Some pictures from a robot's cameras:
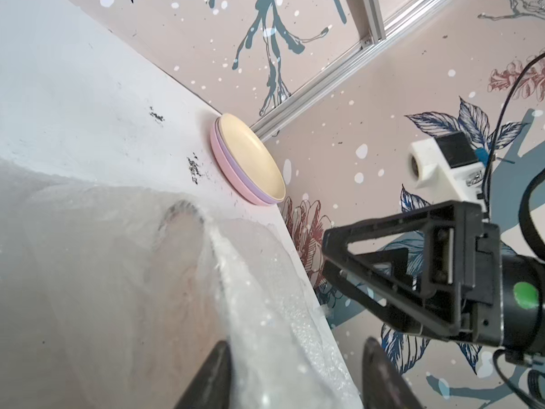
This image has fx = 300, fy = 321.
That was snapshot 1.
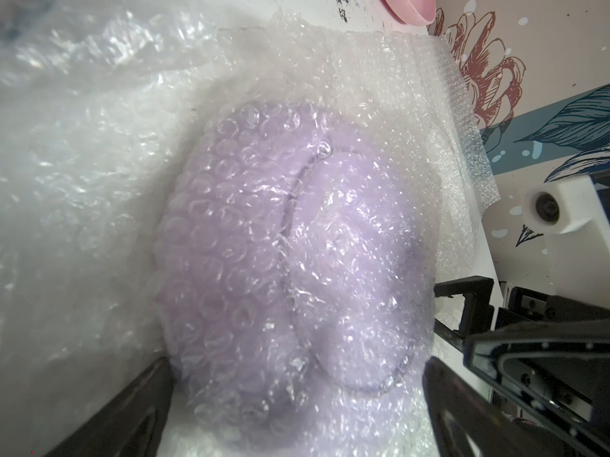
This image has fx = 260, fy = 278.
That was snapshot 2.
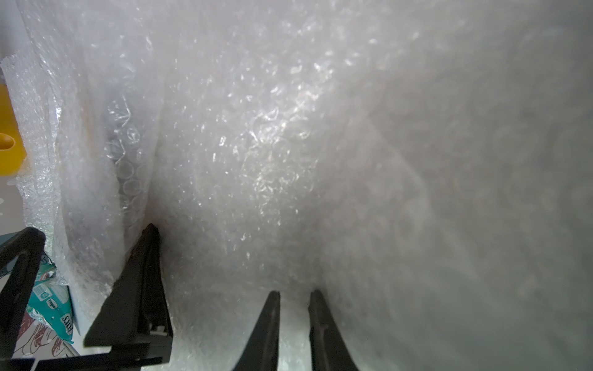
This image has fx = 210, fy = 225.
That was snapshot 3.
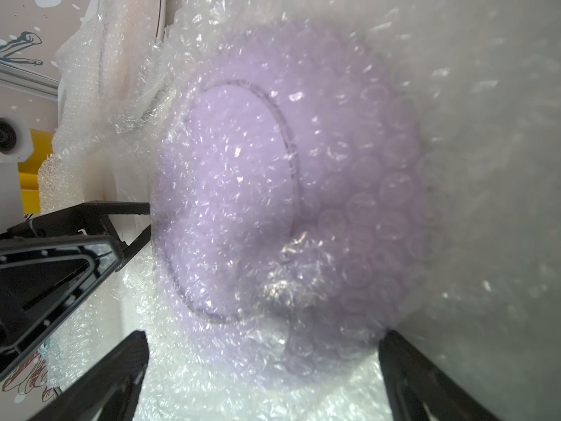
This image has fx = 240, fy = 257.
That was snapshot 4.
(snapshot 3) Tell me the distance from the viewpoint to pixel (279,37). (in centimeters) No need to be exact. Somewhere near 8 cm.
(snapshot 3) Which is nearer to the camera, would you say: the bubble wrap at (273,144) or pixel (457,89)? Pixel (457,89) is nearer the lens.
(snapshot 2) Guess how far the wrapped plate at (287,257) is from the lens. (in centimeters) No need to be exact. 10 cm or so.
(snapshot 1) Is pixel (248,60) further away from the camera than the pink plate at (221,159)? yes
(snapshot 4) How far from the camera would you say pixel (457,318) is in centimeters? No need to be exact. 9 cm or so.
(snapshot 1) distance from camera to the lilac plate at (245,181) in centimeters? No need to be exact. Approximately 53 cm.
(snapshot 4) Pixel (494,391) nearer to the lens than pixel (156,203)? yes
